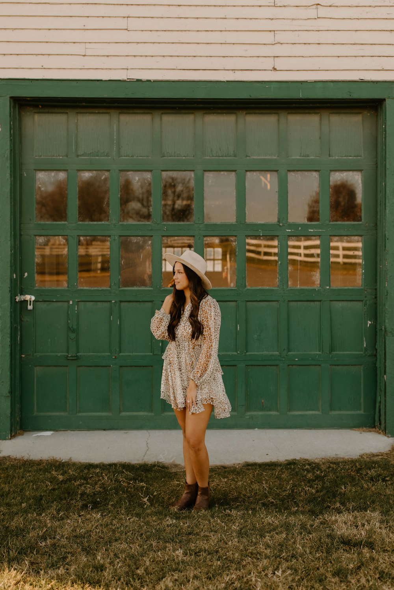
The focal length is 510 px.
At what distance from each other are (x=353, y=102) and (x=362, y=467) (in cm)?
379

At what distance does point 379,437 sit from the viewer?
5.38 meters

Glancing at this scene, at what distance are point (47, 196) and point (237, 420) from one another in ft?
10.6

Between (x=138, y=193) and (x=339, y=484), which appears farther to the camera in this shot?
(x=138, y=193)

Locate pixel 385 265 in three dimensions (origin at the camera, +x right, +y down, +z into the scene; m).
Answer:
(2.01, -0.31, 5.46)

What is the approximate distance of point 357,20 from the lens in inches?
215

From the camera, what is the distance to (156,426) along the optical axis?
18.4 ft

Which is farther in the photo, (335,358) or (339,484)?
(335,358)

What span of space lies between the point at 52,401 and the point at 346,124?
4.48m

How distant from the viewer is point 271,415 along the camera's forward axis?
5.64m

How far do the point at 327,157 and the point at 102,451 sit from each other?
12.9 feet

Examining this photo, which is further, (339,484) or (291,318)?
(291,318)

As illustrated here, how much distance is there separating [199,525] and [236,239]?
3.20 metres

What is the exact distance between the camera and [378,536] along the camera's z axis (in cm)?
312

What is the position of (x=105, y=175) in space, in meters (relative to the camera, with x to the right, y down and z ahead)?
(-1.02, -1.33, 5.70)

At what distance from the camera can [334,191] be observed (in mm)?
5758

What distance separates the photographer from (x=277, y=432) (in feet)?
18.1

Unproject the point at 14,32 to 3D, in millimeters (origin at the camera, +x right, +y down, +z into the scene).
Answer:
(-1911, -2756, 5371)

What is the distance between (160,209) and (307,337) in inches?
85.1

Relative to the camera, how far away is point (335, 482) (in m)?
4.11

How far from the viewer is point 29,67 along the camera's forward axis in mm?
5391
